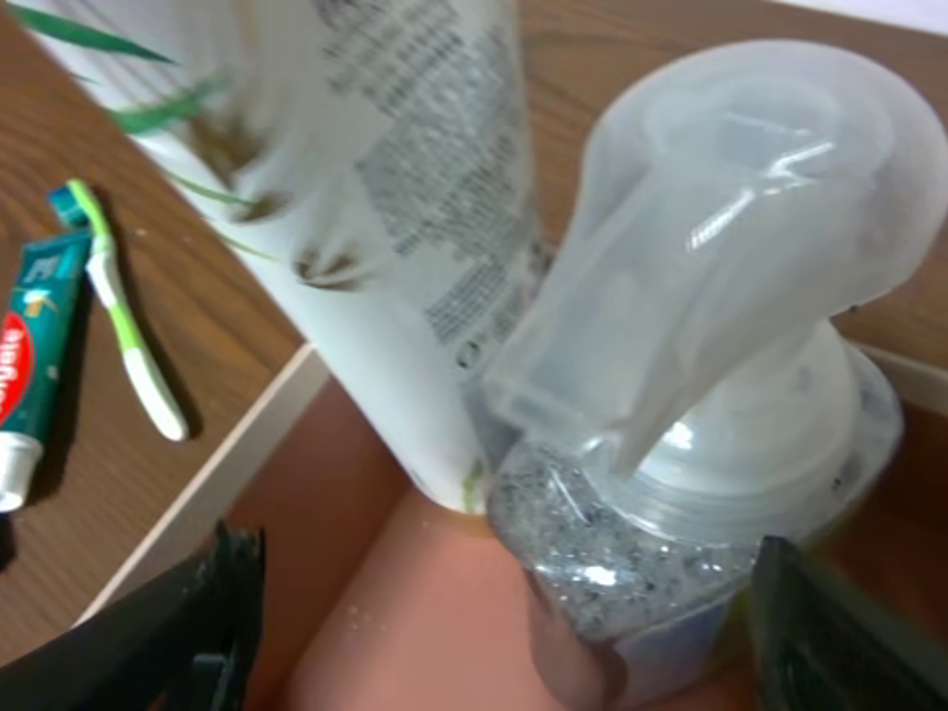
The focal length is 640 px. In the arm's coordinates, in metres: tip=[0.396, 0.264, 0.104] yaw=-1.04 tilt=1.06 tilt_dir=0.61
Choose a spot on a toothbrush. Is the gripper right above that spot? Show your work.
Toothbrush: at (74, 204)
Going straight down, the gripper lands at: (559, 696)
Gap right in the image: about -0.231 m
Gap up in the image: about 0.217 m
Image right, in the arm's axes = (cos(yaw), sin(yaw)) = (cos(-1.04), sin(-1.04)) = (0.506, -0.862)
Image up, in the arm's axes = (-sin(yaw), cos(yaw)) = (0.862, 0.506)
Move = gap right * image right + gap up * image up = -0.231 * (0.506, -0.862) + 0.217 * (0.862, 0.506) = (0.070, 0.309) m
Target = tip + move = (0.396, 0.264) + (0.070, 0.309) = (0.466, 0.573) m
Length of the move = sqrt(0.070^2 + 0.309^2) = 0.317 m
Lined up (within 0.02 m)? 0.317 >= 0.02, so no
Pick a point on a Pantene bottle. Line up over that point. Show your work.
Pantene bottle: at (324, 111)
Going straight down, the gripper lands at: (559, 696)
Gap right in the image: about -0.016 m
Gap up in the image: about 0.044 m
Image right, in the arm's axes = (cos(yaw), sin(yaw)) = (cos(-1.04), sin(-1.04)) = (0.506, -0.862)
Image up, in the arm's axes = (-sin(yaw), cos(yaw)) = (0.862, 0.506)
Move = gap right * image right + gap up * image up = -0.016 * (0.506, -0.862) + 0.044 * (0.862, 0.506) = (0.030, 0.036) m
Target = tip + move = (0.396, 0.264) + (0.030, 0.036) = (0.426, 0.300) m
Length of the move = sqrt(0.030^2 + 0.036^2) = 0.047 m
Lined up to begin with (within 0.02 m)? 0.047 >= 0.02, so no
